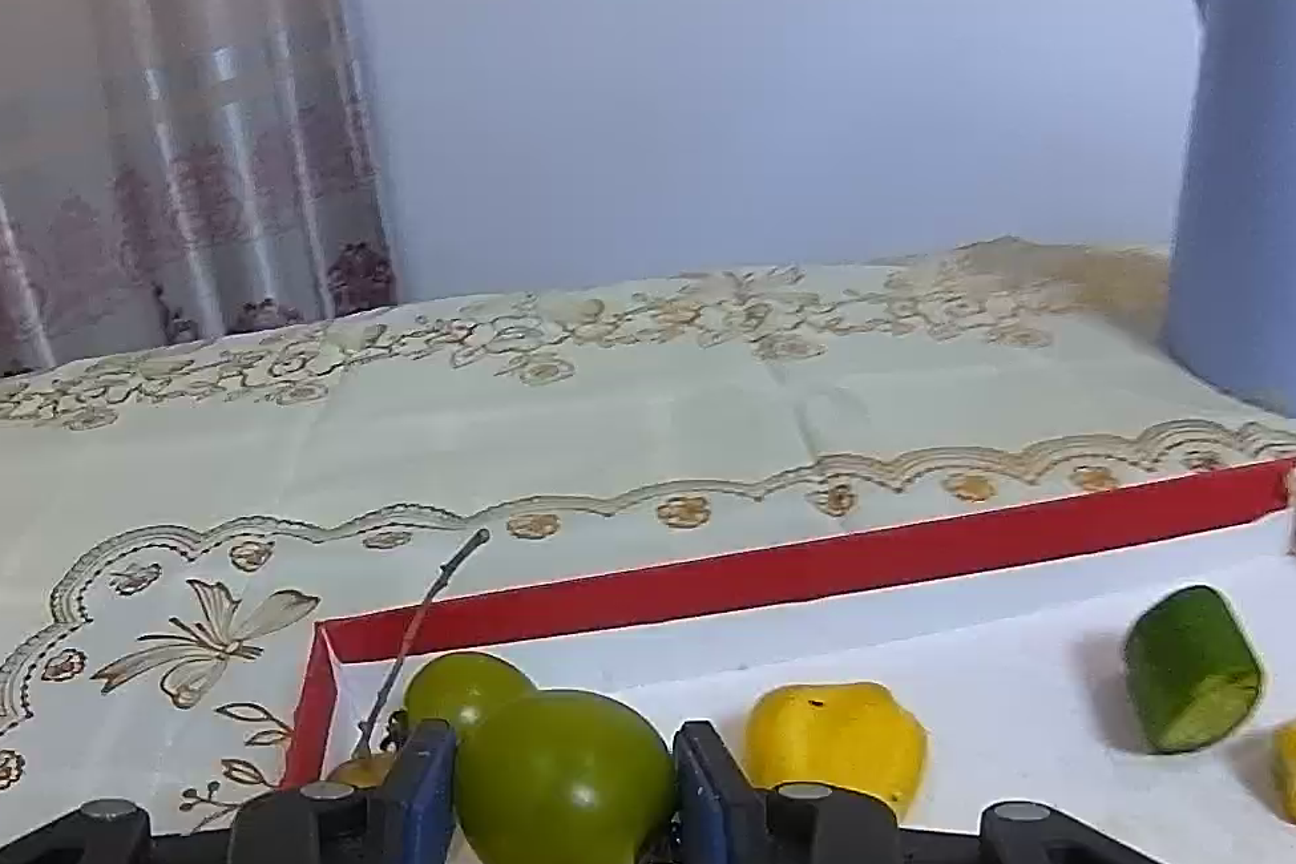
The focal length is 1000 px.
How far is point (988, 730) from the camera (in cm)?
23.5
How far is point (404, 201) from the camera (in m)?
1.269
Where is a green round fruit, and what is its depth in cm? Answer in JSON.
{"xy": [561, 782], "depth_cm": 12.7}
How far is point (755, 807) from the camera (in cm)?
10.3
